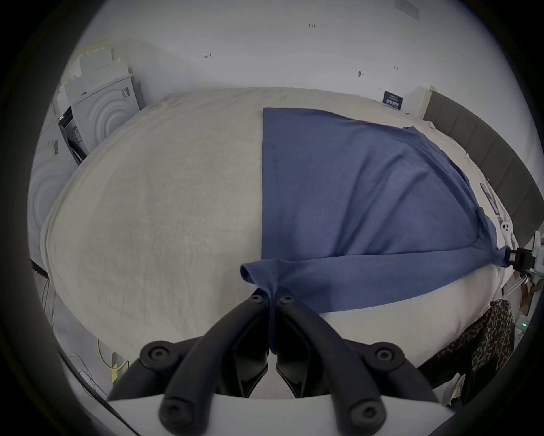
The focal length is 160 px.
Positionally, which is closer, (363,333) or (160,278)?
(363,333)

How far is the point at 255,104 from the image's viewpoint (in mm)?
413

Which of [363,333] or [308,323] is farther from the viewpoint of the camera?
[363,333]

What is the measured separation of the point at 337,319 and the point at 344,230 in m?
0.086

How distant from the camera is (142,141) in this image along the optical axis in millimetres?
306

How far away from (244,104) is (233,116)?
0.419 feet

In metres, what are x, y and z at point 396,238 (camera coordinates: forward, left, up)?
(0.143, -0.137, -0.022)

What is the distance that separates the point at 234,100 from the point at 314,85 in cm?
67.2

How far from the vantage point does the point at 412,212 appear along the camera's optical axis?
0.541 ft

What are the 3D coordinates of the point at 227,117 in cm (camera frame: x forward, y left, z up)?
(33.8, 11.1, 25.0)

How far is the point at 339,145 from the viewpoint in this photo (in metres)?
0.258

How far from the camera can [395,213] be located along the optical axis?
0.164 m

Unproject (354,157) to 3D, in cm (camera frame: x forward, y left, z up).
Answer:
(23.7, -14.0, 10.3)

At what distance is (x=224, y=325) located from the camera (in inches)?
2.50

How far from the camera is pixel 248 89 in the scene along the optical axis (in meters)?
0.642

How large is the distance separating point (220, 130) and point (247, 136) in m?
0.069

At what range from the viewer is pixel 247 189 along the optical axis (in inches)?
7.34

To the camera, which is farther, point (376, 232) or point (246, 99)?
point (246, 99)

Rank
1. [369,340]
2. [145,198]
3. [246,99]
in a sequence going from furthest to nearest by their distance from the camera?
[246,99] > [145,198] > [369,340]

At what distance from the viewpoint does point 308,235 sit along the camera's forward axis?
0.150 m

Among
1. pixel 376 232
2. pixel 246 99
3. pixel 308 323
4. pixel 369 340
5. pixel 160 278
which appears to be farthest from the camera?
pixel 246 99

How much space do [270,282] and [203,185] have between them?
14.8 cm

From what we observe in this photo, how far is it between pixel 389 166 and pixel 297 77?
0.947 m
